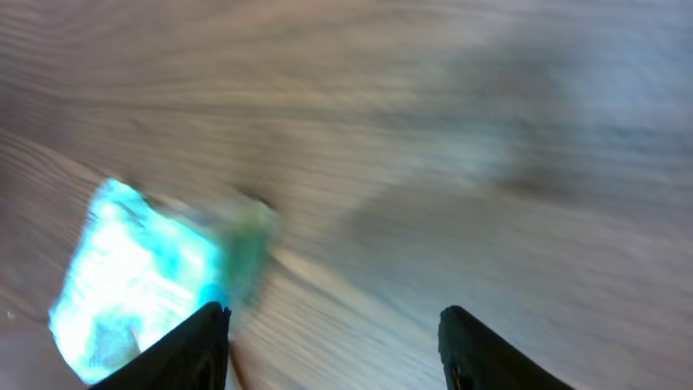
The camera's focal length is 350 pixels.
What's the depth of pixel [244, 313] in this frame in cm? Answer: 20.0 cm.
What's the depth of pixel [69, 199] in this frame in cm? Answer: 26.3 cm.
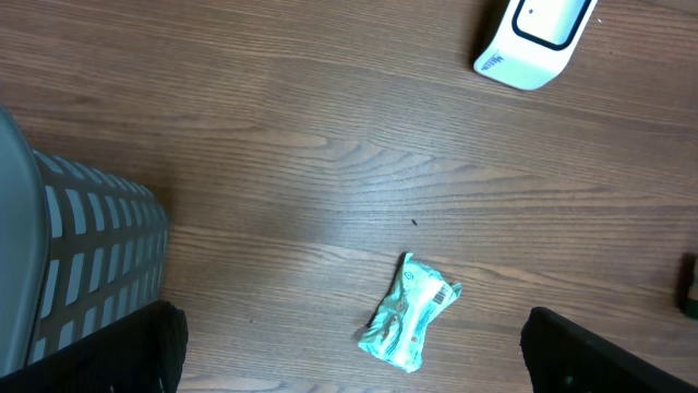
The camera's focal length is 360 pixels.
What's the depth of pixel [651, 241] in this frame in cm? Answer: 46.8 cm.
What's the depth of pixel [97, 241] in this frame in cm? Answer: 20.6 cm.
